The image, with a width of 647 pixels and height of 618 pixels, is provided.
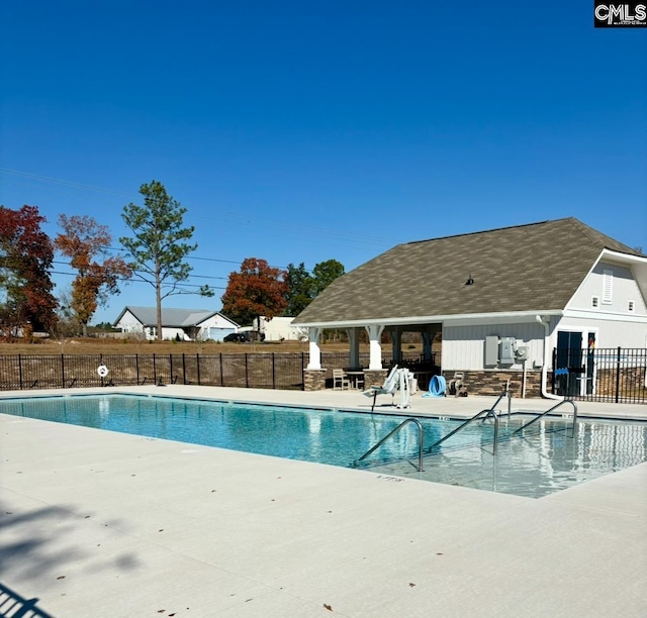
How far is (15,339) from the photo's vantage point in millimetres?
40375

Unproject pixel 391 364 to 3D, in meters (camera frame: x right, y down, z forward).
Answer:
(3.01, 2.43, 26.14)

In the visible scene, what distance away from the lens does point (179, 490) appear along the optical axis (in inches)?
287

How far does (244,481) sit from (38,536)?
108 inches

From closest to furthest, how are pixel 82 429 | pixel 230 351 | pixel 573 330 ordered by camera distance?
pixel 82 429 < pixel 573 330 < pixel 230 351

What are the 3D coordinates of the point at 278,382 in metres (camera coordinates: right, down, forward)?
(-2.40, 3.90, 31.56)

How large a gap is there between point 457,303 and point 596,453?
10666mm

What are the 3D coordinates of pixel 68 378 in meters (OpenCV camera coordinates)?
(-13.39, 3.63, 31.09)

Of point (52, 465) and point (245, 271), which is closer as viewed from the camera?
point (52, 465)

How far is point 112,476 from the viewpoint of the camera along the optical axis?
8219 mm

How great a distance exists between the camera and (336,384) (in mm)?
24109

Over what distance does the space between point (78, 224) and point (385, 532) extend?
46.7 metres

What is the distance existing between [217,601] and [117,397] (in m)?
21.4

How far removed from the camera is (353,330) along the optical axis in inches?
1030

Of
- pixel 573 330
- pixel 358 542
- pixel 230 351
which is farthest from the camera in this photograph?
pixel 230 351

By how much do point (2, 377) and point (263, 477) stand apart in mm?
26660

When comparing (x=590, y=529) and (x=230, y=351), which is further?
(x=230, y=351)

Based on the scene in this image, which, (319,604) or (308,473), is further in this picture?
(308,473)

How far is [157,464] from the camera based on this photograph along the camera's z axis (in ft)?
29.9

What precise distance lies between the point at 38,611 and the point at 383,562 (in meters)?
2.46

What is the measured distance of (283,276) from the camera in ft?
239

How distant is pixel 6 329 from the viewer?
40094 millimetres

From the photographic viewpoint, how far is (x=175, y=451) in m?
10.2
